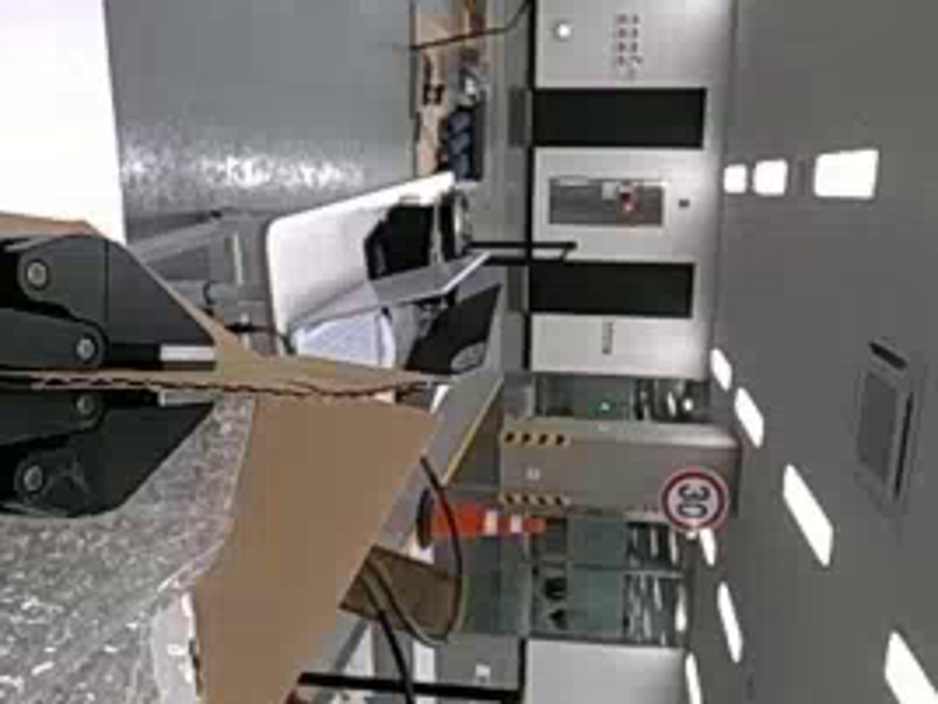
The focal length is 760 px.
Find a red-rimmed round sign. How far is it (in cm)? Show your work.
Pixel: (694, 492)
Edge pixels: (663, 500), (729, 500)
Span in the image = 729 − 663 = 66 px
True span ≈ 45.5 cm
Distance from the camera = focal length × true span / span in the image = 760 × 45.5 / 66 = 523.9 cm
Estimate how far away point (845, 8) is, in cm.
506.1
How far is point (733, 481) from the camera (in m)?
8.19
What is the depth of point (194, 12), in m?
2.28
